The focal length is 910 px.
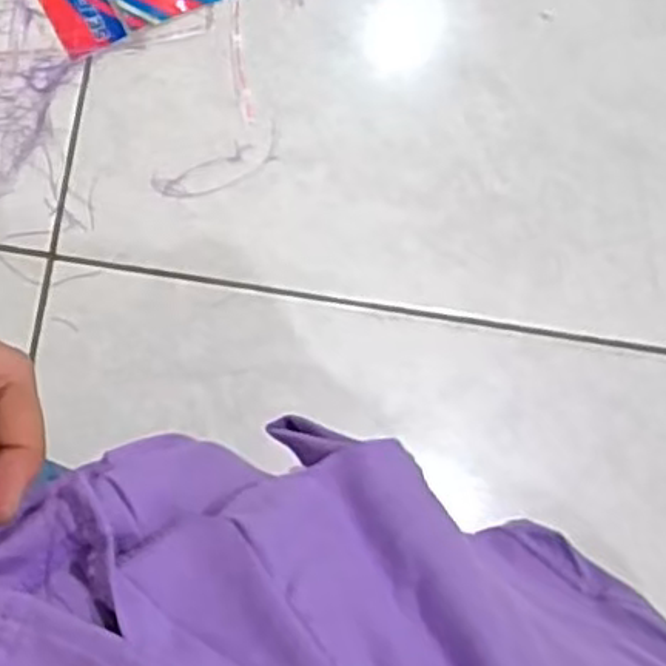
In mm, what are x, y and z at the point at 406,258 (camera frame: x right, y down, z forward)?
(40, -46, 552)

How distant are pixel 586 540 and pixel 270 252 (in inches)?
8.80

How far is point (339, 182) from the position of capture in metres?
0.553

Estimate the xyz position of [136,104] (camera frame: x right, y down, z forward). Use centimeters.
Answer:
(-11.9, -14.0, 53.2)

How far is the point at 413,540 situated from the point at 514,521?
0.190 meters

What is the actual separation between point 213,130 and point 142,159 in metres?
0.047

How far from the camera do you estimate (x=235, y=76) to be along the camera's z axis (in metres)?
0.551

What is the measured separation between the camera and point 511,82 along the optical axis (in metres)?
0.598

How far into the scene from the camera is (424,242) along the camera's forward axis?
1.827ft

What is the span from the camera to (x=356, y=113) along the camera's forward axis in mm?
566

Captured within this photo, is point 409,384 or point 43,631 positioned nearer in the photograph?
point 43,631

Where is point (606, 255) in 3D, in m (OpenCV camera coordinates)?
(0.155, -0.050, 0.581)

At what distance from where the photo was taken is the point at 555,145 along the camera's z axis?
1.937ft

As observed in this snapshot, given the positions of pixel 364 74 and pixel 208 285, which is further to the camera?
pixel 364 74

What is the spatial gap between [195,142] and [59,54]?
0.337ft

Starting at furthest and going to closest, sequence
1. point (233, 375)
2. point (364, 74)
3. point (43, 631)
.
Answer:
point (364, 74) → point (233, 375) → point (43, 631)

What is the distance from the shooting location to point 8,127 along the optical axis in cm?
50.8

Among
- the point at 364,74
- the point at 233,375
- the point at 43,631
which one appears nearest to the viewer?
the point at 43,631

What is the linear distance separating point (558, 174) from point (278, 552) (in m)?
0.359

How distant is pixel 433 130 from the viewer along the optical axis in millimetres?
572

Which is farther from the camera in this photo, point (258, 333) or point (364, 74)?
point (364, 74)

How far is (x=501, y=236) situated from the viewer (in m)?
0.568

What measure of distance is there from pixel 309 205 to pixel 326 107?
0.219 feet
